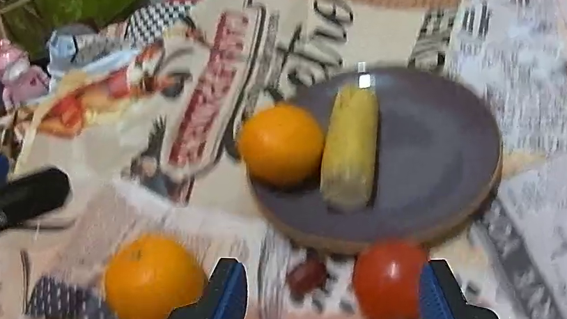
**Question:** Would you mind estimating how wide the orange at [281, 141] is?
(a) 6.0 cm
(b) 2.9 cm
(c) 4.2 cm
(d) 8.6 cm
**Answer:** (a)

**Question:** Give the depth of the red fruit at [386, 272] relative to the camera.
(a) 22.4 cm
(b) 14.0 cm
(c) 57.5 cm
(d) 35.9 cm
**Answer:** (a)

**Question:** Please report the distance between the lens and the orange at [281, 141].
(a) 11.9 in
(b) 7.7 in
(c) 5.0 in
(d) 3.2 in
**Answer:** (a)

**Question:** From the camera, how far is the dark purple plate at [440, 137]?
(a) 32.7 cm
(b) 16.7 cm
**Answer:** (a)

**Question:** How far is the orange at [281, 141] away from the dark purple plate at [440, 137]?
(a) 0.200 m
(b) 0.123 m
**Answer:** (b)

